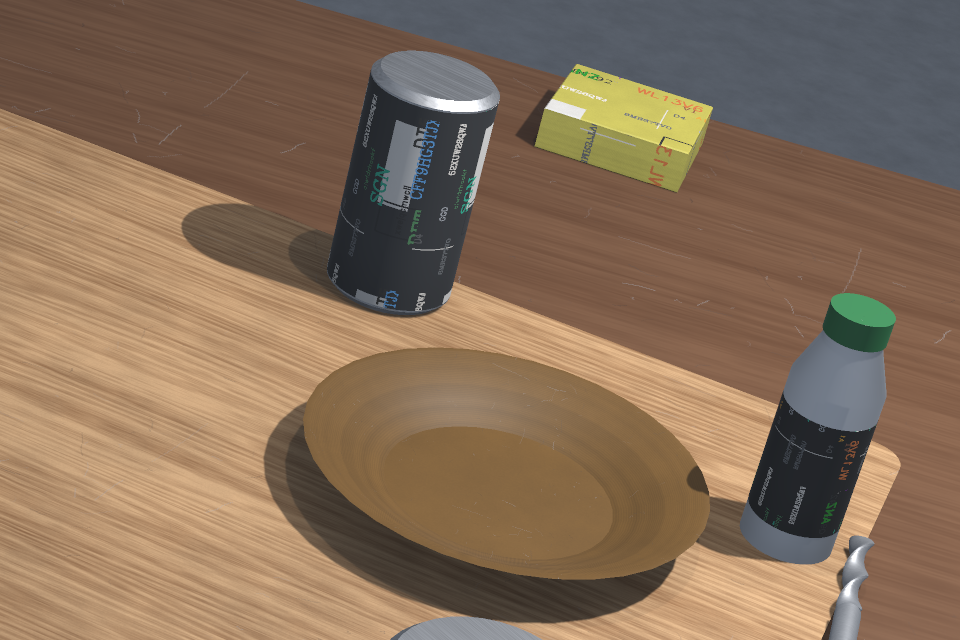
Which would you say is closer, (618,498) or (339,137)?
(618,498)

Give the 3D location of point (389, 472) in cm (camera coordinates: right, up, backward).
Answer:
(-4.1, -6.9, -111.3)

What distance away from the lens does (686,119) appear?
150.6 centimetres

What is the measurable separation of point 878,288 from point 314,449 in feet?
1.518

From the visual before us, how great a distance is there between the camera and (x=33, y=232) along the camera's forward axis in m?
1.244

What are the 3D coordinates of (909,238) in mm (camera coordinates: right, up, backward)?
(262, 50, -1493)

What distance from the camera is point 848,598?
1.099 metres

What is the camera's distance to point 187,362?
45.89 inches

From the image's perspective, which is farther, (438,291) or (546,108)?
(546,108)

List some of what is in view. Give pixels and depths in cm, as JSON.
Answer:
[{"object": "can", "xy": [412, 181], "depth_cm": 121.5}]

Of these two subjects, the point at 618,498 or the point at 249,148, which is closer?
the point at 618,498

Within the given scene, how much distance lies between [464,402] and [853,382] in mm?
193

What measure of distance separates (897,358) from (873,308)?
255 mm

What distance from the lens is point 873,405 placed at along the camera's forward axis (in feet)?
3.599

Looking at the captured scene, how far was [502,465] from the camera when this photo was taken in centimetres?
114.1

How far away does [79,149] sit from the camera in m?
1.339

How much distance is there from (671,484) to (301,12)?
57.1cm

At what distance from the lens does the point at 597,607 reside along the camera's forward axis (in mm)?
1063
